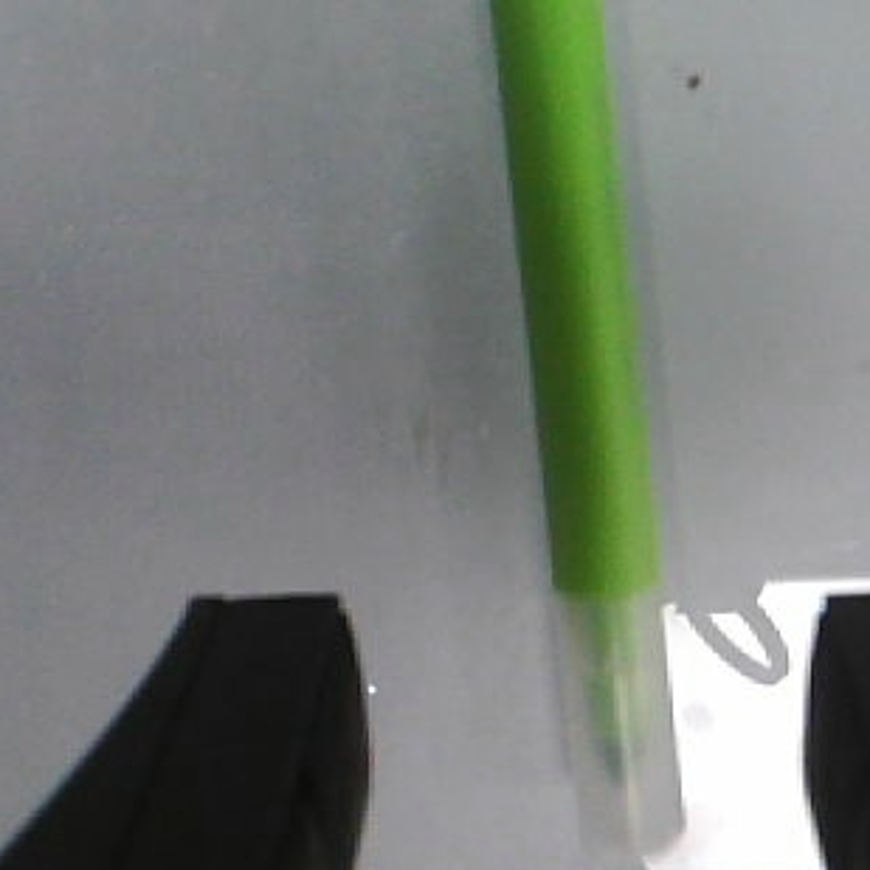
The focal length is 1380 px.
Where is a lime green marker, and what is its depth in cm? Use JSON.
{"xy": [581, 319], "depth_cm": 20.2}
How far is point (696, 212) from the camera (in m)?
0.214
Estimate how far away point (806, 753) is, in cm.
11.6
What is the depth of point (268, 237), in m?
0.212
